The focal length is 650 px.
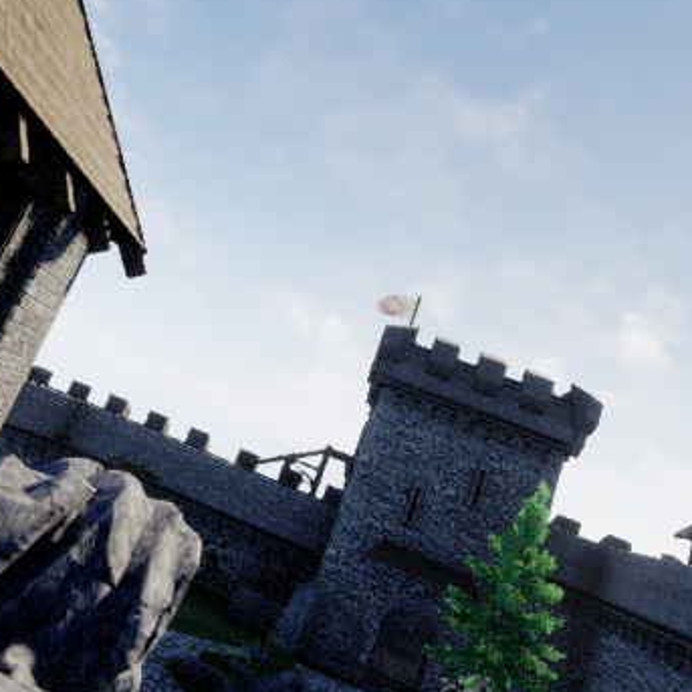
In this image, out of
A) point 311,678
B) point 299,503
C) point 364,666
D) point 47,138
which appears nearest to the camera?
point 47,138

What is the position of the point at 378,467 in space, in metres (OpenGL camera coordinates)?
(1.54, -6.12, -35.04)

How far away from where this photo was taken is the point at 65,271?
862 centimetres

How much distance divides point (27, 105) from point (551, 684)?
126ft

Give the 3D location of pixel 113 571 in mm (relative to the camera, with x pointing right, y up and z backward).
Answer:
(-3831, -3630, -10733)

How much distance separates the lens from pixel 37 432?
3675cm

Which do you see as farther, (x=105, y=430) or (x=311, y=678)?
(x=105, y=430)

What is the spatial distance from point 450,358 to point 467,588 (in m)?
11.3

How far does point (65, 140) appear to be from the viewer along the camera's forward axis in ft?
23.2

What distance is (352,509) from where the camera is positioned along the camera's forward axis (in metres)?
34.6

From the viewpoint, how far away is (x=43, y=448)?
37290 millimetres

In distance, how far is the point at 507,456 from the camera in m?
35.4

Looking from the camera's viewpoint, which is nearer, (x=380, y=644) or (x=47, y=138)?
(x=47, y=138)

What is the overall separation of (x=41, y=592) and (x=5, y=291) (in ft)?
15.9

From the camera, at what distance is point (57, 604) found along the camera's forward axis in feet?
32.7

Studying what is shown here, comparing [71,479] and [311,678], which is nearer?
[71,479]

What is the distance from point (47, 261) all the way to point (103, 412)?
3235cm

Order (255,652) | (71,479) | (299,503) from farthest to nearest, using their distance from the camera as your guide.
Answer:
(299,503)
(255,652)
(71,479)

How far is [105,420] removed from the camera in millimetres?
38098

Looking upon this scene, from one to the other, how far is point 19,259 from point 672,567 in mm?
29979

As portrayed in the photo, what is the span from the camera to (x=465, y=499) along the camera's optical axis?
34.9 m

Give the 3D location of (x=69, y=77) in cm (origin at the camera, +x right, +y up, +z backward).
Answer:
(-354, 345, -767)

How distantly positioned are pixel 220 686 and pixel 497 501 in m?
17.9
